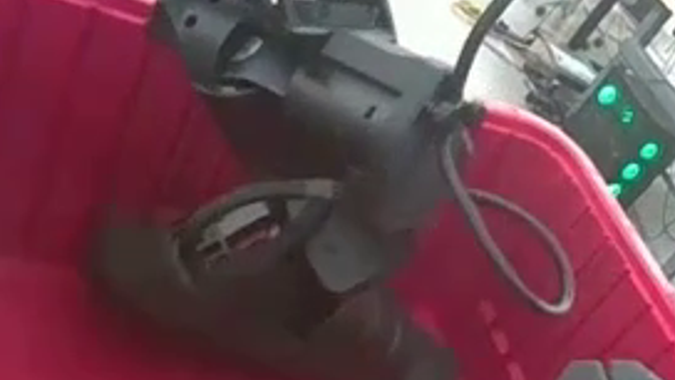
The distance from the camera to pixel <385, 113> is 36.1 centimeters.
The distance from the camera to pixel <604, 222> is 56.2 centimeters.
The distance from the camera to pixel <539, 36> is 542.2 centimeters.
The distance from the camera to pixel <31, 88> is 49.2 centimeters.
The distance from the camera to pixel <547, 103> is 495.7 centimeters.
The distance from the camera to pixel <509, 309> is 62.7 centimeters.
